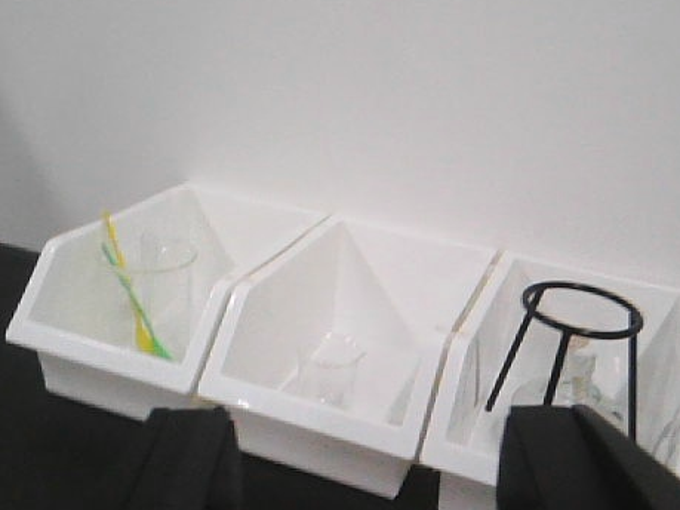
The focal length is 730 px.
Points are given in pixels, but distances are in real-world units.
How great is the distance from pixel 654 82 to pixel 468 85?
141 millimetres

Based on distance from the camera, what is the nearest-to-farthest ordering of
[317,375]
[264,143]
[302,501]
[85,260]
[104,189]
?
[302,501], [317,375], [85,260], [264,143], [104,189]

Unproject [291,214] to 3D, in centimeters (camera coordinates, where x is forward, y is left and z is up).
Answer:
(69.4, 4.5, 3.8)

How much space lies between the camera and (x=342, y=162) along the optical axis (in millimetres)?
667

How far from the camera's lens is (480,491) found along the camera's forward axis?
0.46 metres

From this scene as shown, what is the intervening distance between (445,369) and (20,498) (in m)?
0.28

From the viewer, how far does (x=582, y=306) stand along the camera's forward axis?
0.54 meters

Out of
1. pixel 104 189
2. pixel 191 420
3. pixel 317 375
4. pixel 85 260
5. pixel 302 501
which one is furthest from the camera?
pixel 104 189

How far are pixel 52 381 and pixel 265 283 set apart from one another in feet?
0.61

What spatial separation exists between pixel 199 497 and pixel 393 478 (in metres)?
0.42

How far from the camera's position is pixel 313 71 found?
649mm

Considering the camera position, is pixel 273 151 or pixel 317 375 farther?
pixel 273 151

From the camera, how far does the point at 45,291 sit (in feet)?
1.84

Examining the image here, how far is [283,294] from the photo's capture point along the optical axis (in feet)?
1.89

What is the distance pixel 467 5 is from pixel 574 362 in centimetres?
29.1

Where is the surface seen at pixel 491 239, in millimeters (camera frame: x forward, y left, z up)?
(640, -133, 13)

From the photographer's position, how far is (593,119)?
1.889 feet

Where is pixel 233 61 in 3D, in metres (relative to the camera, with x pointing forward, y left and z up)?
(0.675, 0.096, 0.176)

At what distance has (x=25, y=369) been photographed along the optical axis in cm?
61.4

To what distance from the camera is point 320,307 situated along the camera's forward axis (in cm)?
65.6

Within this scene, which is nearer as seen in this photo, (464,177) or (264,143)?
(464,177)

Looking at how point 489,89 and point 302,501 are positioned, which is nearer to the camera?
point 302,501

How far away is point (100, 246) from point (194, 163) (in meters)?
0.16
